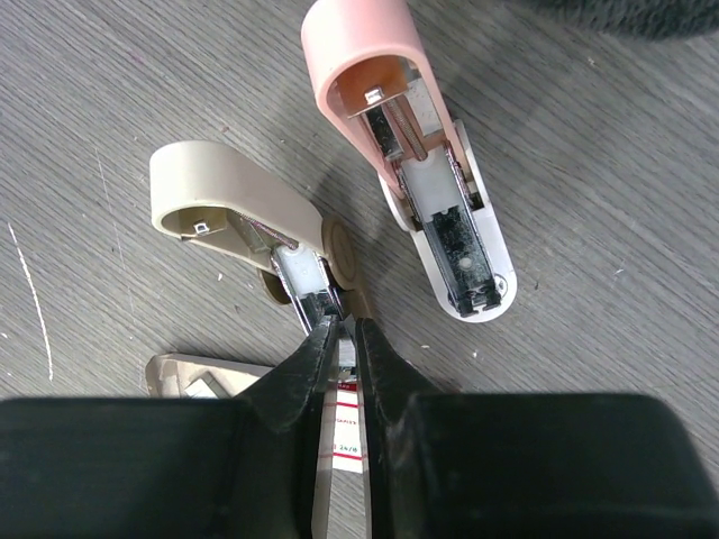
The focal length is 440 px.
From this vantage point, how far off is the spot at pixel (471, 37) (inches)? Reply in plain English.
The depth is 5.2 in.

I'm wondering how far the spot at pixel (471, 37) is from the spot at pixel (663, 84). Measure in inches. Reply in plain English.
Approximately 2.2 in.

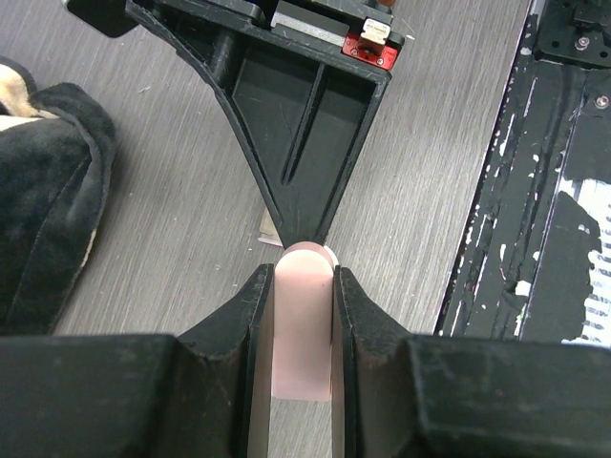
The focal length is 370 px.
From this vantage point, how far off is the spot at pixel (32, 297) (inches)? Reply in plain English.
The depth is 12.2 in.

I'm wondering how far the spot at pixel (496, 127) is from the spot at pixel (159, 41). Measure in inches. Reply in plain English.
Approximately 13.4 in.

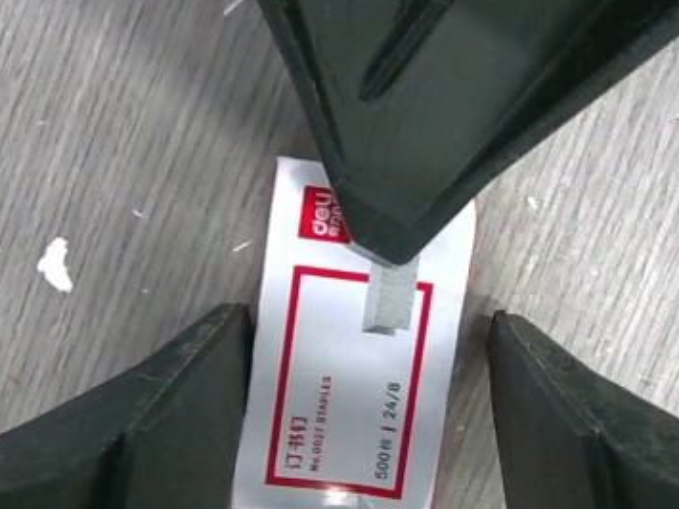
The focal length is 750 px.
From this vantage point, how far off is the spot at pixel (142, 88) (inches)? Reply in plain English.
The depth is 5.9 in.

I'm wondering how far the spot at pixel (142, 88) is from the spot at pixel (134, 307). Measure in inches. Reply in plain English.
Approximately 1.7 in.

